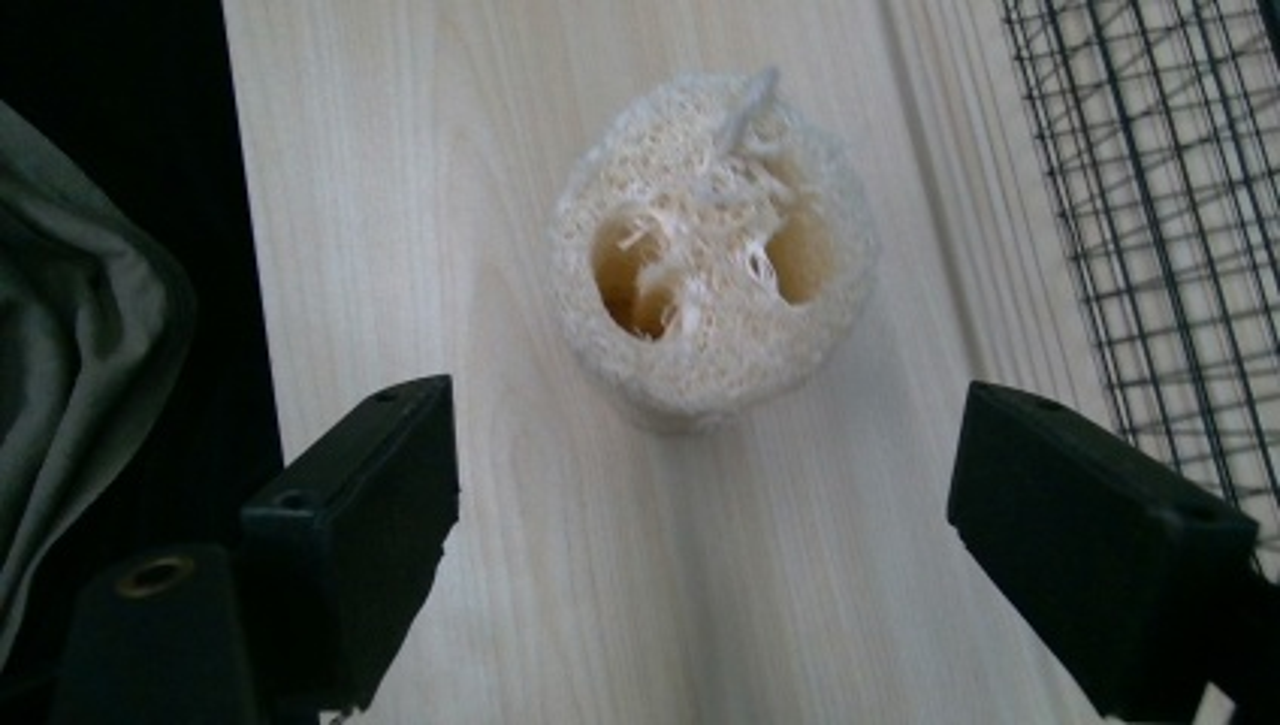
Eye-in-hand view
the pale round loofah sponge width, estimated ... 6.0 centimeters
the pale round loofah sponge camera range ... 12.1 centimeters
